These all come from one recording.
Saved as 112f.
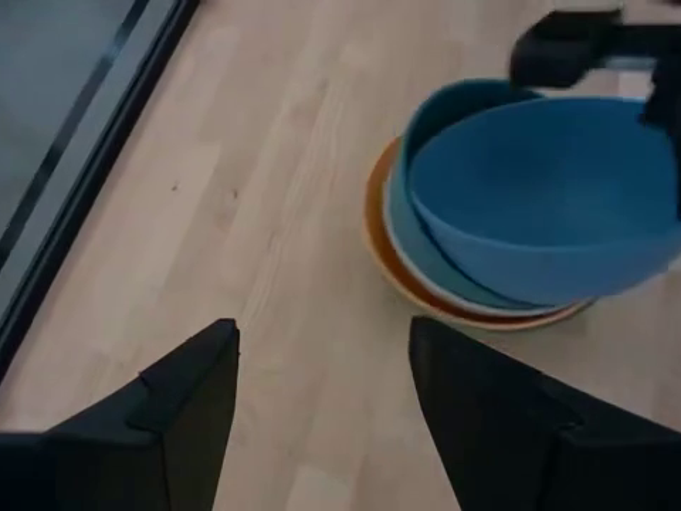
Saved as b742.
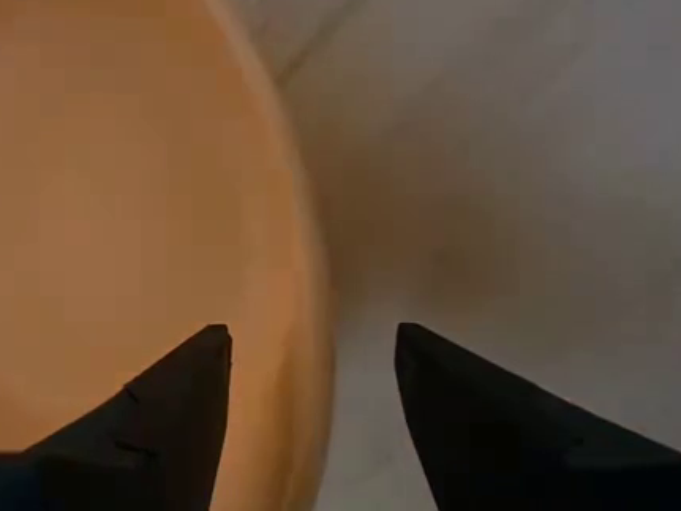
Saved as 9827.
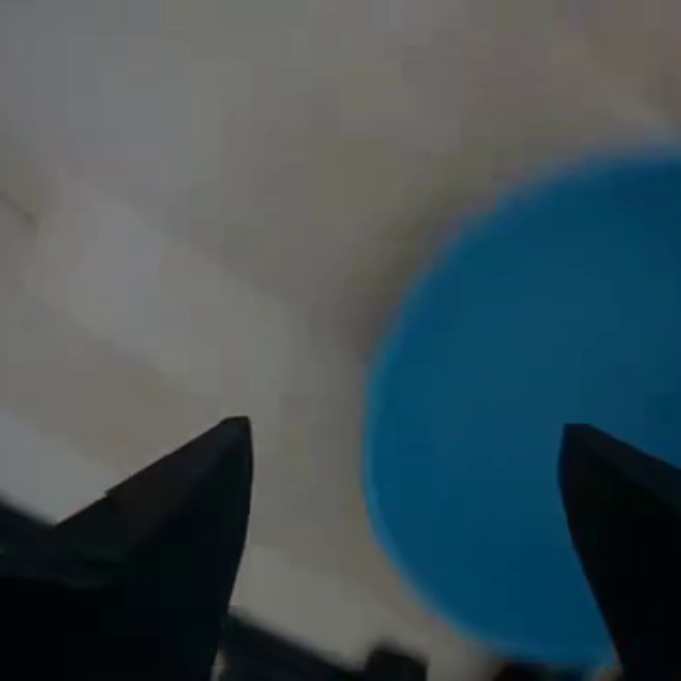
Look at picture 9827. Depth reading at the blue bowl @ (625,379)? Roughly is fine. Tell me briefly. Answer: Depth: 226 millimeters.
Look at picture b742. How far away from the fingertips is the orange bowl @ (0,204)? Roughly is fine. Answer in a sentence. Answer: I'd put it at 106 millimeters.
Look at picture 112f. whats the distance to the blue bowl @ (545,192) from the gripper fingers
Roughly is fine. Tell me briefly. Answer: 243 millimeters.
